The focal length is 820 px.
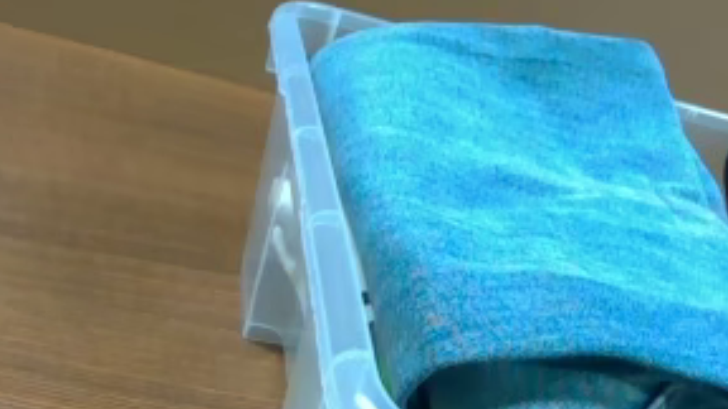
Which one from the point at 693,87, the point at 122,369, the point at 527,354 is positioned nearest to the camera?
the point at 527,354

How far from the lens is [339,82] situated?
33.5cm

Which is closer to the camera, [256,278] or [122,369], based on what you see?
[122,369]

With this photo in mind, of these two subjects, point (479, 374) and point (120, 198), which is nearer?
point (479, 374)

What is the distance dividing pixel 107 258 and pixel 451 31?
0.638 ft

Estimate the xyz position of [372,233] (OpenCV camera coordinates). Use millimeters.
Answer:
(2, 9, 257)

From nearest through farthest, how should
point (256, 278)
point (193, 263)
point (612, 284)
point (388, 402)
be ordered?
point (388, 402)
point (612, 284)
point (256, 278)
point (193, 263)

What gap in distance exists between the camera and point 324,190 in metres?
0.24

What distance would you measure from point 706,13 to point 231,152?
367 millimetres

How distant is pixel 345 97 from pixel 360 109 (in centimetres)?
1.2

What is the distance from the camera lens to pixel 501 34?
0.38 metres

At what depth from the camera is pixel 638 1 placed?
0.60 metres

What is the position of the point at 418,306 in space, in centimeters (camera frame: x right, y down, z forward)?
(1.5, 2.8, 22.7)

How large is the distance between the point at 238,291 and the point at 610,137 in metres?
0.19

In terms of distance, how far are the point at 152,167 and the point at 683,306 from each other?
0.33 metres

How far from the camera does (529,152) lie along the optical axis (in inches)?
13.12

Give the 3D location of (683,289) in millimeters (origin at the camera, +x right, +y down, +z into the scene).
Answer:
(101, 27, 263)

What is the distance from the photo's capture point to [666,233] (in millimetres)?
306

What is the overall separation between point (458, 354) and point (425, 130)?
123 millimetres

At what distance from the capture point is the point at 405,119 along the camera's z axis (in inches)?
12.44

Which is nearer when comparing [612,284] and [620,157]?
[612,284]

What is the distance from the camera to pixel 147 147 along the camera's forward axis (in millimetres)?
491

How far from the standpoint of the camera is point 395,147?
29.7cm
